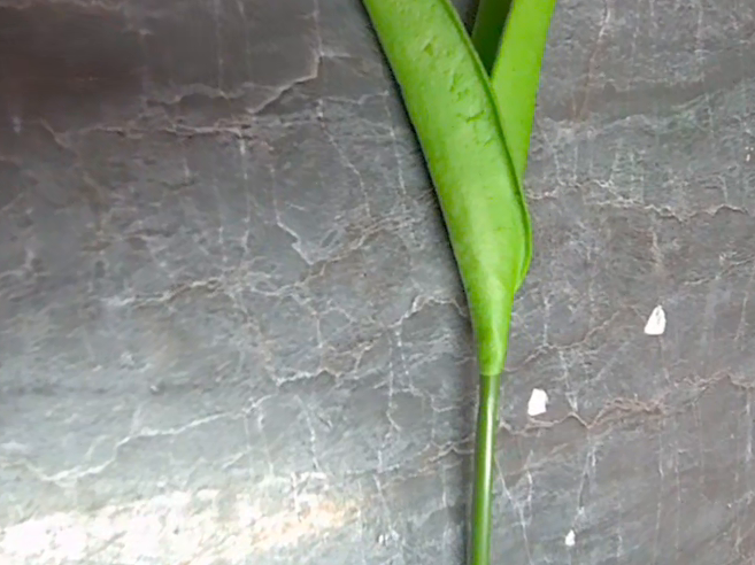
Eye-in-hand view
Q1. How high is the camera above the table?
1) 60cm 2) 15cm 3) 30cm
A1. 2

